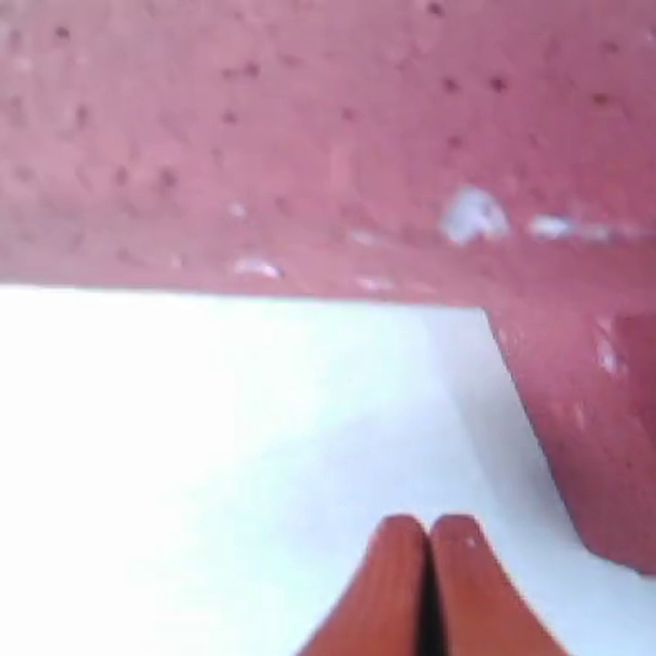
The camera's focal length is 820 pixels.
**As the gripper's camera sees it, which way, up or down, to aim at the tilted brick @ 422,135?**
up

